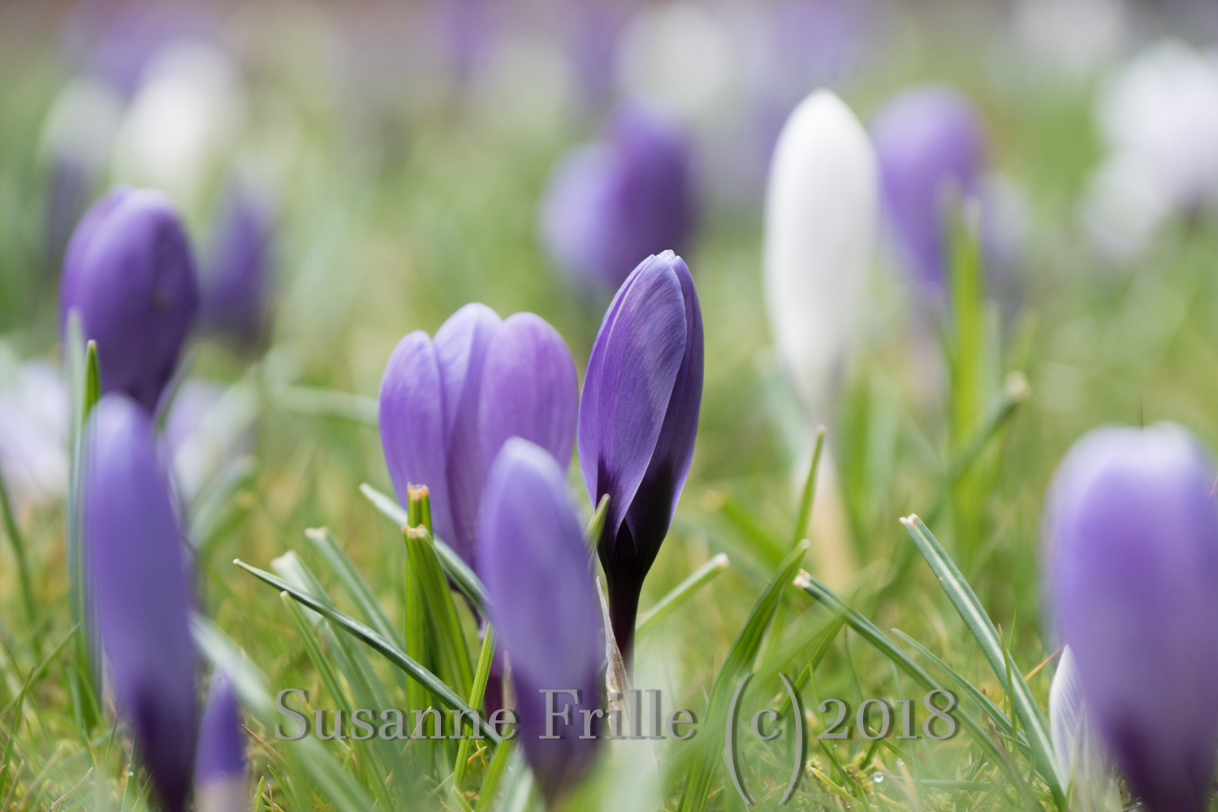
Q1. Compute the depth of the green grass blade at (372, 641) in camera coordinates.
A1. 0.213 metres.

